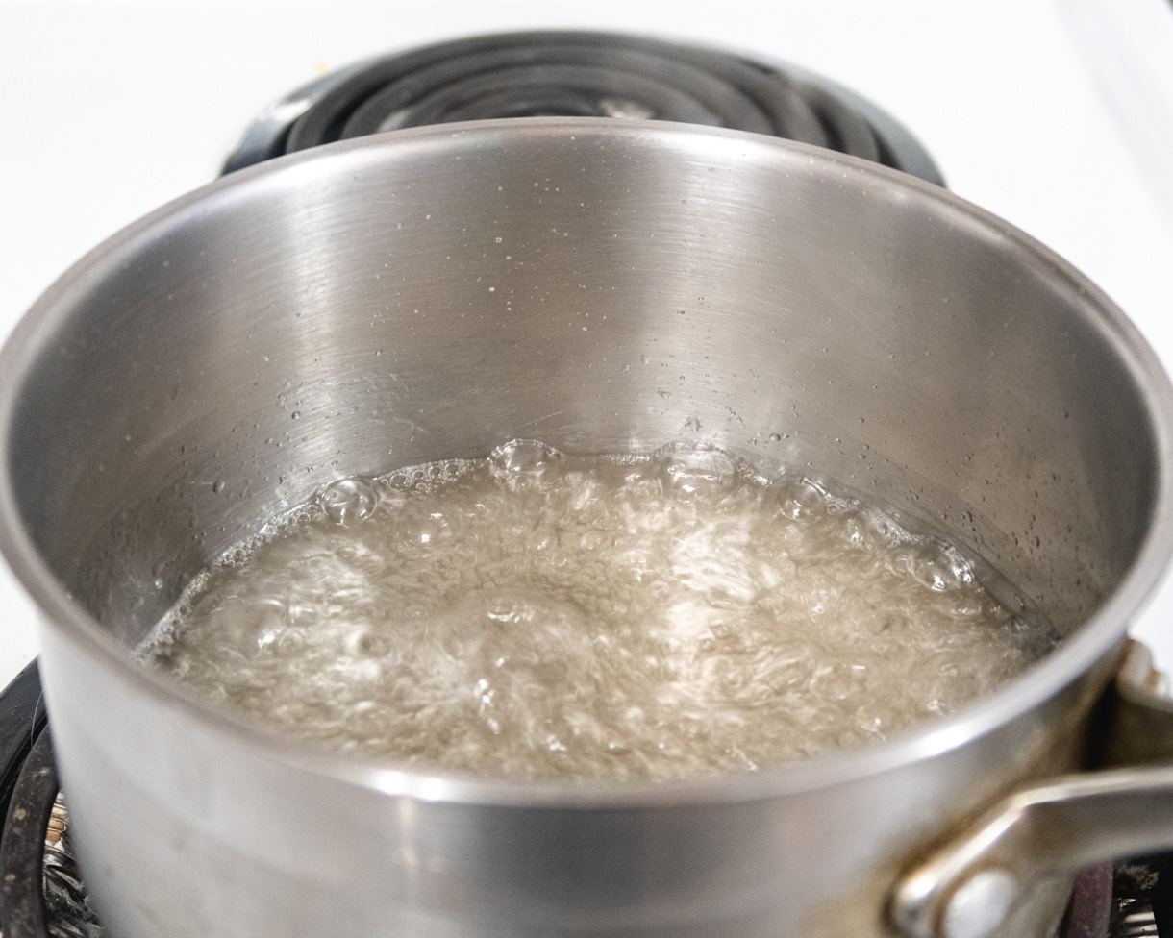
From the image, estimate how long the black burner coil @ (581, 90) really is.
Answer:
19.0 centimetres
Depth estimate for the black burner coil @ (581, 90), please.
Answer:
56.3 centimetres
